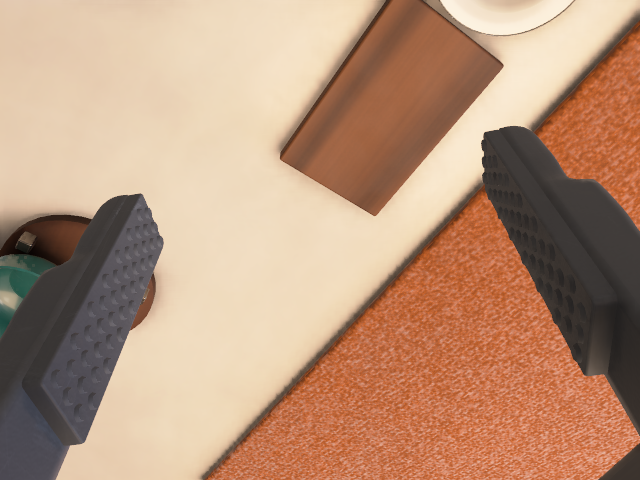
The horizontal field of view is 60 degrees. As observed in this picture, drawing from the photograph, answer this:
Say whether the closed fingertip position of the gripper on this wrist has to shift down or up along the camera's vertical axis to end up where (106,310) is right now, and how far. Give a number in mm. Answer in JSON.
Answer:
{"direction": "down", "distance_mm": 26}

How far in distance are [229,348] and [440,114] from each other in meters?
0.328

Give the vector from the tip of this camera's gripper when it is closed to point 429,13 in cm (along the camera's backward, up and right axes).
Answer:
(-25.8, 14.9, 7.9)

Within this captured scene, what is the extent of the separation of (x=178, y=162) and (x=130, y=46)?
0.099 metres

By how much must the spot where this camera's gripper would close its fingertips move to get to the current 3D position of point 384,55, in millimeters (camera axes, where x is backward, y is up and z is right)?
(-274, 124, 49)

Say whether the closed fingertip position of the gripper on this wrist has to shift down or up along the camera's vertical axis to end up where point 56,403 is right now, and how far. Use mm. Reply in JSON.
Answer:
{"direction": "down", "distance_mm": 38}

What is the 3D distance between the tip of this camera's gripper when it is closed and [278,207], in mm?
363

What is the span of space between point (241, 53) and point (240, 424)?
43.7cm

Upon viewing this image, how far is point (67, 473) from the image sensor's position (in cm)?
71.2

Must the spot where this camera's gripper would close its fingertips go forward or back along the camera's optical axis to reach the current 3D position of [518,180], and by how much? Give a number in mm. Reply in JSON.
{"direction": "back", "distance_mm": 29}

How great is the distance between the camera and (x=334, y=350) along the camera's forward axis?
57.7 cm

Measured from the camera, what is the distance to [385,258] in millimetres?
529

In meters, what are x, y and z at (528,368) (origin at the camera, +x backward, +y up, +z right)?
(-0.595, -0.138, 0.224)

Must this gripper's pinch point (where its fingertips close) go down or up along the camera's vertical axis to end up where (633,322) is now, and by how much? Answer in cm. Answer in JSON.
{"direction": "down", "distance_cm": 2.3}

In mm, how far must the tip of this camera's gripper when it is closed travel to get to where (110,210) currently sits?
47

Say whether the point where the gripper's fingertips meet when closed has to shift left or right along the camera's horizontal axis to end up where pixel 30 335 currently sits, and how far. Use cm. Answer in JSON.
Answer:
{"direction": "left", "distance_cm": 4.7}

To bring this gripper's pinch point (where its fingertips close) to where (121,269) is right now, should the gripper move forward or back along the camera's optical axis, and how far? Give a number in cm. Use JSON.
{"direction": "back", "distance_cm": 1.8}

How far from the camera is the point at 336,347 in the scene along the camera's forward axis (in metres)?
0.575

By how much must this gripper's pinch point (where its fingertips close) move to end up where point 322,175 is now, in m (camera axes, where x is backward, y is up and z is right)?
(-0.328, 0.042, 0.004)

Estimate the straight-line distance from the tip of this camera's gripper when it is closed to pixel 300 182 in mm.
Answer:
350
